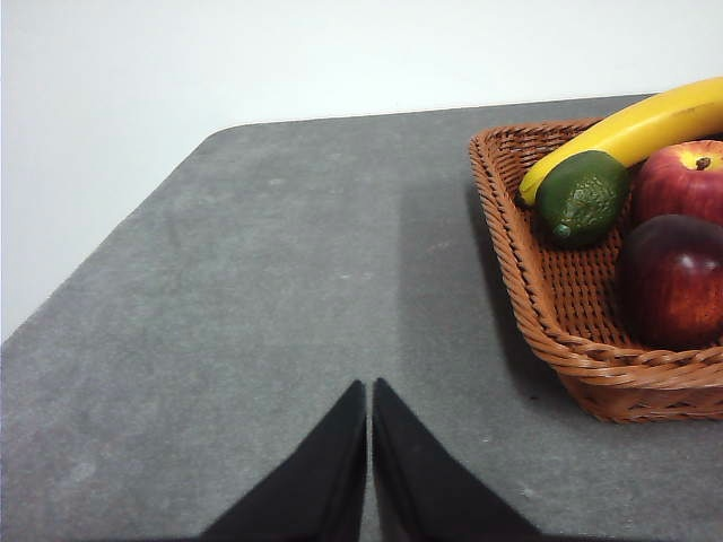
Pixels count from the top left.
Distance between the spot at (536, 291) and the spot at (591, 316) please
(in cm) 8.0 cm
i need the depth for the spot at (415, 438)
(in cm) 9.2 cm
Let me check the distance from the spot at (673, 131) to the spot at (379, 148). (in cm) 31.0 cm
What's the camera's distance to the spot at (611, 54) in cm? 65.4 cm
